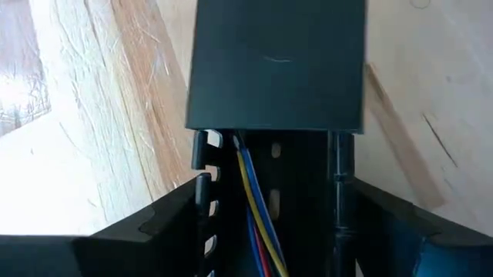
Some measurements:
### How much higher or lower than the tool line is the flat black cover at pixel (x=278, y=65), as seen by the wrist camera in m? Answer in a sentence.
To line the gripper up with the flat black cover at pixel (x=278, y=65) in its own frame, it must move 0.051 metres up.

### Tell me the distance from the camera to the flat black cover at pixel (x=278, y=65). Give it in m. Answer in a sentence.
The flat black cover at pixel (x=278, y=65) sits 0.071 metres from the camera.

